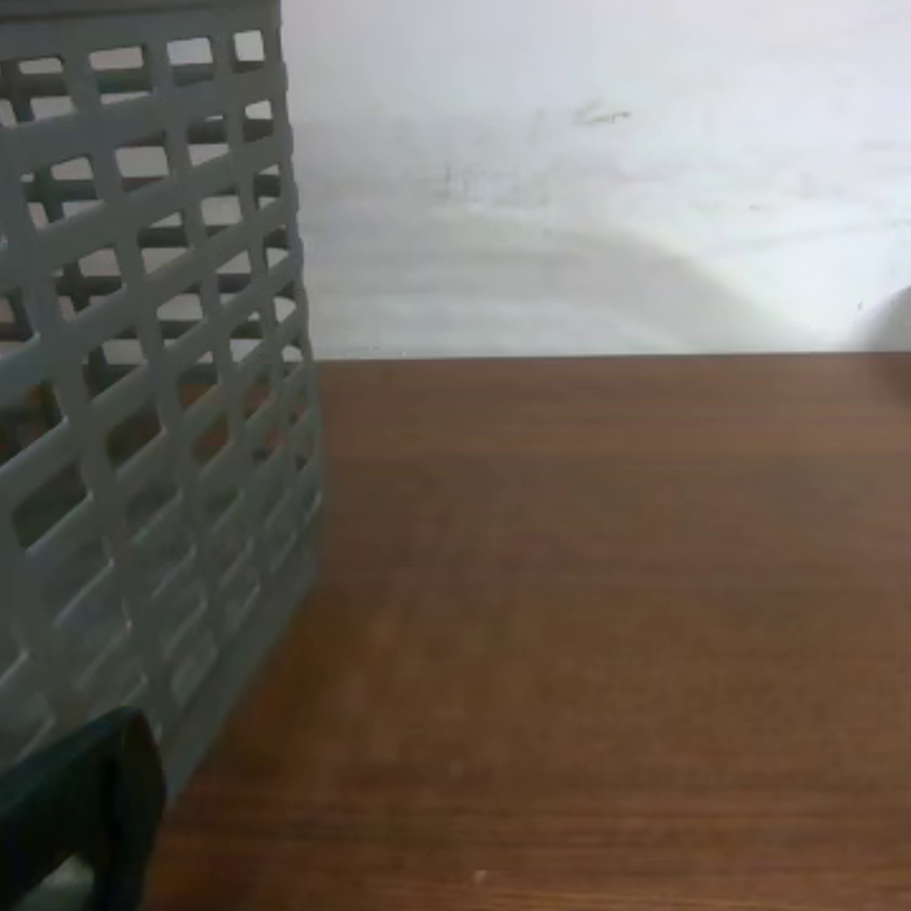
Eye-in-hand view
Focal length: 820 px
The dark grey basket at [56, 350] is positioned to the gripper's left.
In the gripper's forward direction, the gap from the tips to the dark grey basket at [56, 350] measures 0.108 m.
